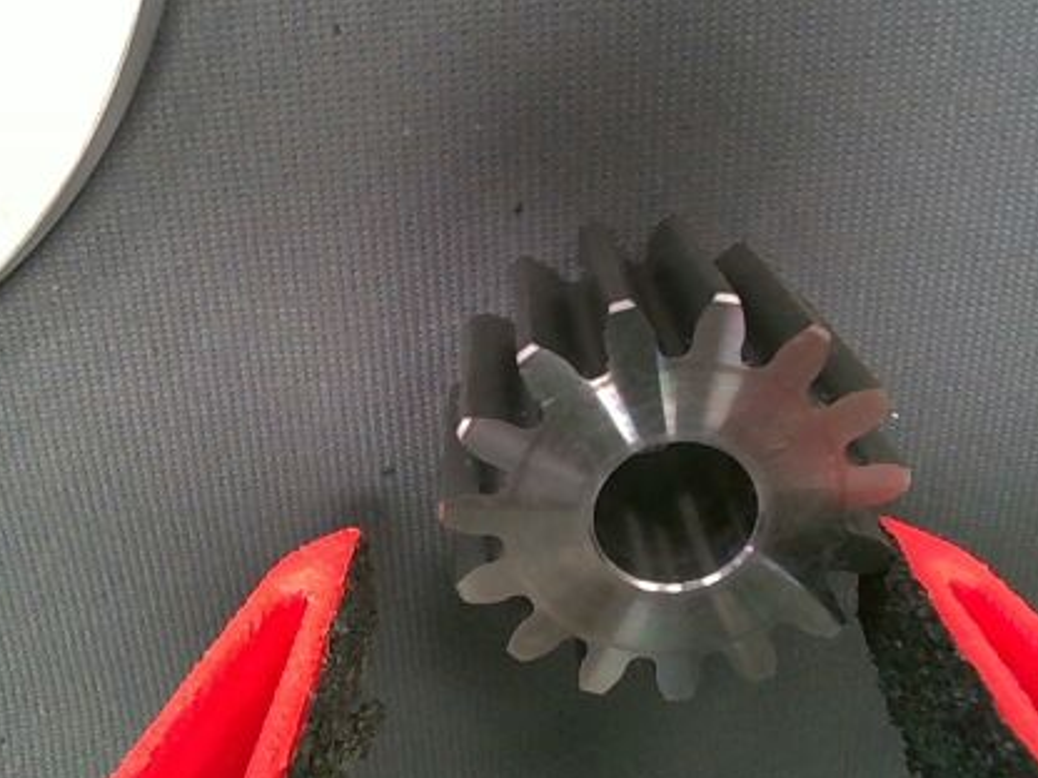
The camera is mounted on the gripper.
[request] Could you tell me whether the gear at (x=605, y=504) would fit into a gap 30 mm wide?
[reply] nope
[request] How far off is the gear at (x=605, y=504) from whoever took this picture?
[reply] The z-distance from the camera to the gear at (x=605, y=504) is 89 mm.
